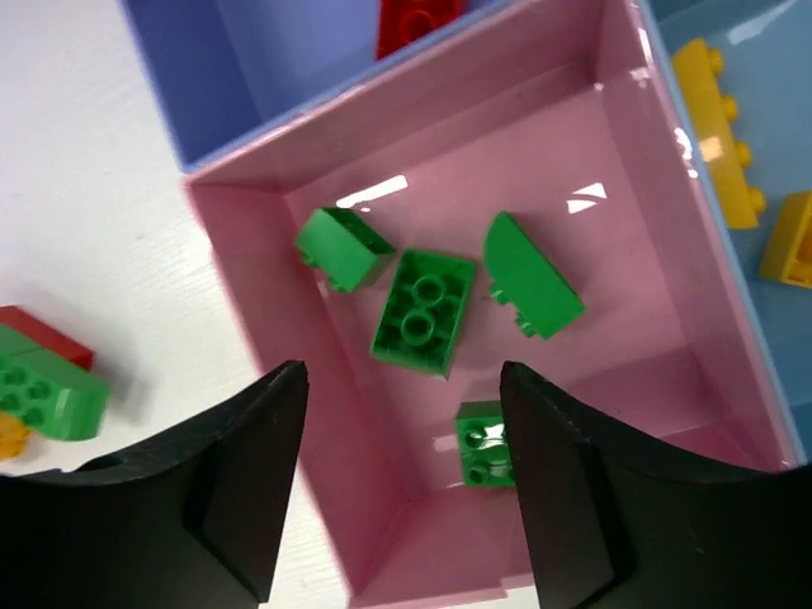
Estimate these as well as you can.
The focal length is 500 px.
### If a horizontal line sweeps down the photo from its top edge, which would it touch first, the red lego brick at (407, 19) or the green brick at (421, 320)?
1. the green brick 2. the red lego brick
2.

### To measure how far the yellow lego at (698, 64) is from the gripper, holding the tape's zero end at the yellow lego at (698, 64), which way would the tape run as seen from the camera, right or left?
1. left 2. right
1.

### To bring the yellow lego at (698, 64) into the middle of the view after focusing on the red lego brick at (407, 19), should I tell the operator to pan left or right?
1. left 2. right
2.

